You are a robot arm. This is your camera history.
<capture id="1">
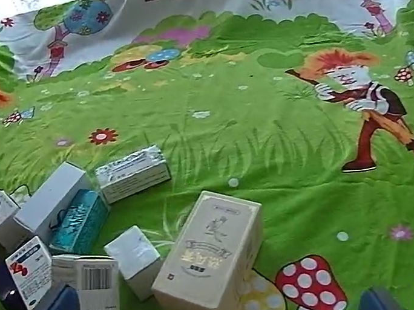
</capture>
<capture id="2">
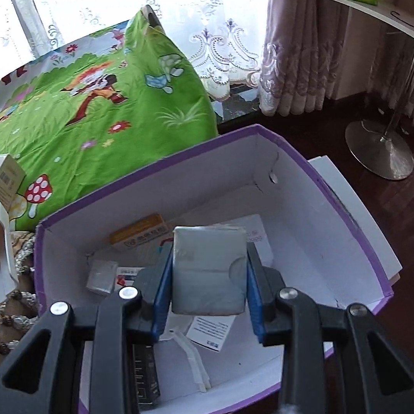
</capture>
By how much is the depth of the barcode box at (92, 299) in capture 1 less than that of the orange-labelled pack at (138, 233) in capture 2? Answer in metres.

0.051 metres.

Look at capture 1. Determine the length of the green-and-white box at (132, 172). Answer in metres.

0.075 metres.

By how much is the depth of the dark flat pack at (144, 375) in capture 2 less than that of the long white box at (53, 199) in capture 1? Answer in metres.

0.147 metres.

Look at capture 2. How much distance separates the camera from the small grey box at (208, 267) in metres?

0.099 metres.

